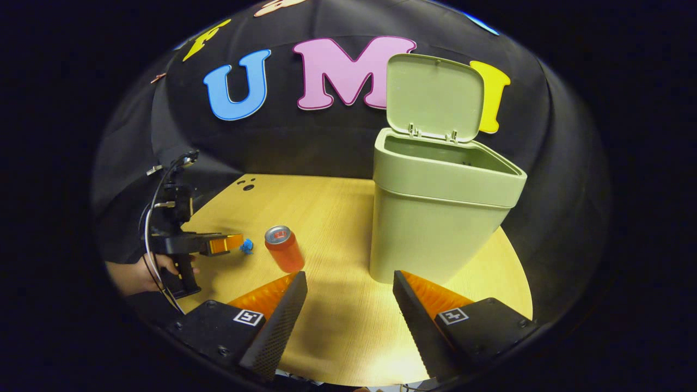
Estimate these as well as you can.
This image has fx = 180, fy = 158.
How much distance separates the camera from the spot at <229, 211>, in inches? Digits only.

21.0

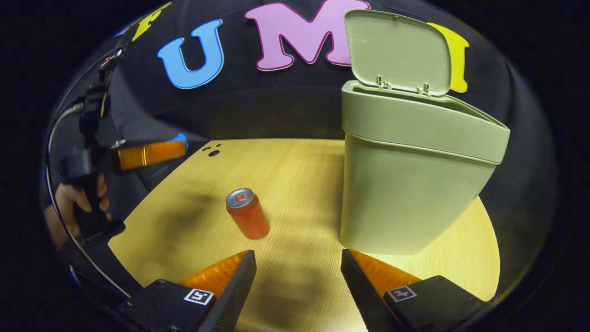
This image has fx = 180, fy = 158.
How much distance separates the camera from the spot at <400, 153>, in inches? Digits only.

5.1

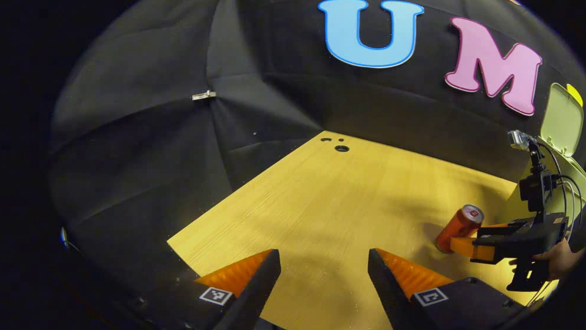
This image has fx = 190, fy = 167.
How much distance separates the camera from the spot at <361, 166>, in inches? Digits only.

23.1

